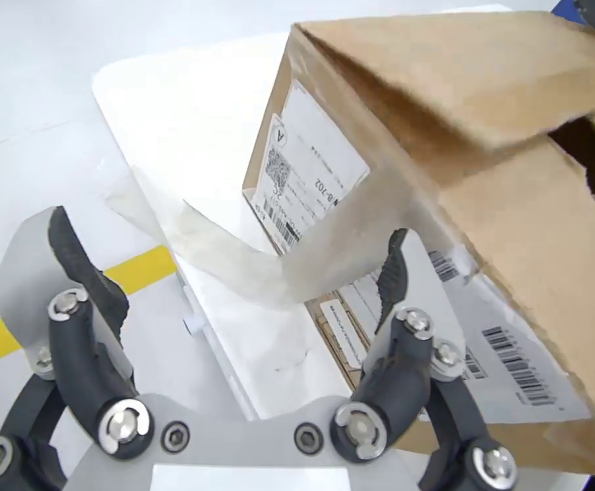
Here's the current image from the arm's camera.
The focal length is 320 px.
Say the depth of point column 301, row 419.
around 0.064 m
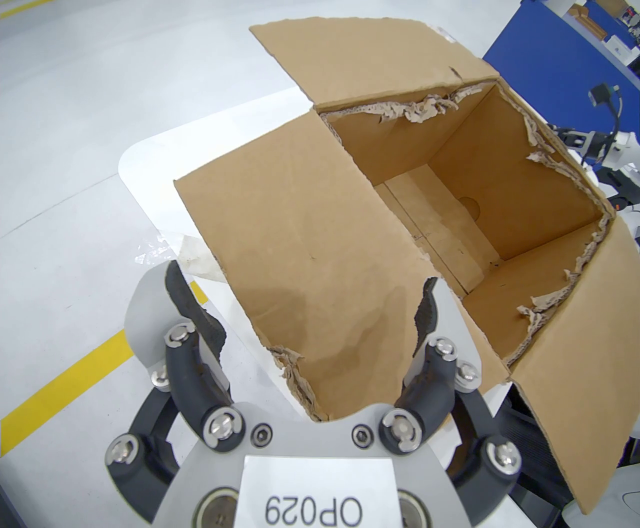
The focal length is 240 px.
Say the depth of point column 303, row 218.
around 0.160 m
